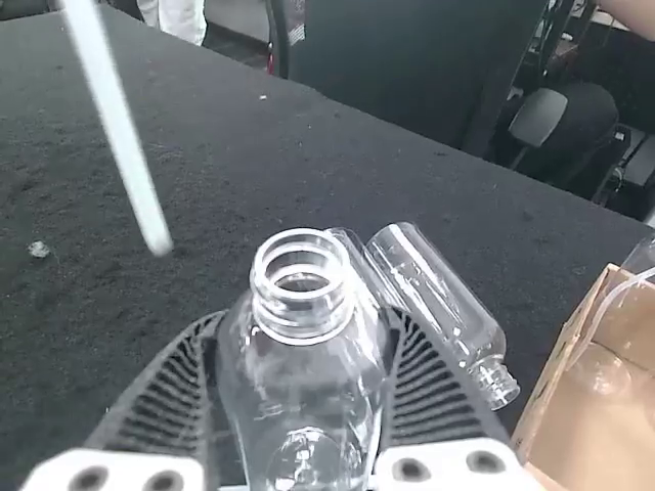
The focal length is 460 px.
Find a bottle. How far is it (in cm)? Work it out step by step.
Position in the image: (303, 337)
Opposite edges: (221, 360), (382, 360)
Span in the image = 382 − 221 = 161 px
Physical span ≈ 3.8 cm
Distance from the camera = focal length × physical span ÷ span in the image = 460 × 3.8 ÷ 161 = 10.9 cm
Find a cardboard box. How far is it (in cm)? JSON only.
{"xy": [583, 440], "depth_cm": 22.1}
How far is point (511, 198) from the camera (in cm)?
35.8
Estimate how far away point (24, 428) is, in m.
0.20
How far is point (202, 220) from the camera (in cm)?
30.1
